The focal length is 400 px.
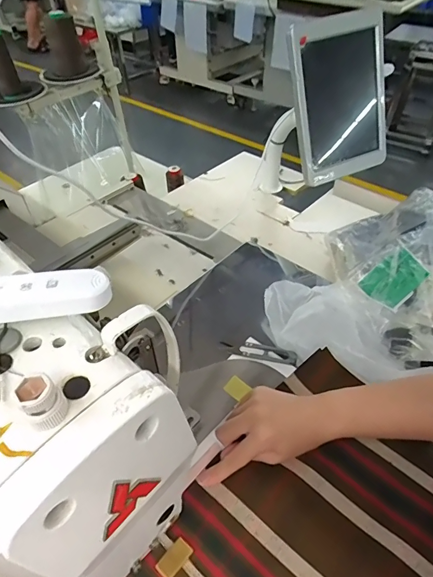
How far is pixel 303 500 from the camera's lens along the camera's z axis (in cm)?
39.2

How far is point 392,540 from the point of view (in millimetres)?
366

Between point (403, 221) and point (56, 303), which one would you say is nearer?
point (56, 303)

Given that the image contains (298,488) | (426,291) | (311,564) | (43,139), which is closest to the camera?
(311,564)

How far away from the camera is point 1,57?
2.352 ft

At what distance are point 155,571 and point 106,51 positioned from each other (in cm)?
92.0

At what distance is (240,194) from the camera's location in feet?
2.64

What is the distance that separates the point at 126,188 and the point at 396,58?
205.0 cm

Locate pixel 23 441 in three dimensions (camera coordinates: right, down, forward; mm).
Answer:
(-85, 67, 175)

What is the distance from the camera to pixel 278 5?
2135mm

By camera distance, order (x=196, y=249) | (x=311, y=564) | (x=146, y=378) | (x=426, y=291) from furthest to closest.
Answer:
(x=196, y=249)
(x=426, y=291)
(x=311, y=564)
(x=146, y=378)

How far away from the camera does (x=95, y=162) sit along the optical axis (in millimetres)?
914

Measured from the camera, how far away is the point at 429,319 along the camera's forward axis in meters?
0.53

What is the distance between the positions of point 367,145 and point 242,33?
219.9 cm

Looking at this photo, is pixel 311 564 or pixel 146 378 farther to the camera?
pixel 311 564

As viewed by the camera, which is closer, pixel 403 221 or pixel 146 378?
pixel 146 378

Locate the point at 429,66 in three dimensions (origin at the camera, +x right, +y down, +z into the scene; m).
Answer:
(1.074, -1.117, 2.001)

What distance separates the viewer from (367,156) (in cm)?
63.0

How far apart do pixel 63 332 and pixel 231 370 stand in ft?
1.02

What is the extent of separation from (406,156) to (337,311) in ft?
8.18

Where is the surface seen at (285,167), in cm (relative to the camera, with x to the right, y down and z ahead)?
(14.8, -26.2, 86.0)

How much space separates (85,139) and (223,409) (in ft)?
2.35

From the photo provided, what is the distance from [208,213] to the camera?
79.1 centimetres
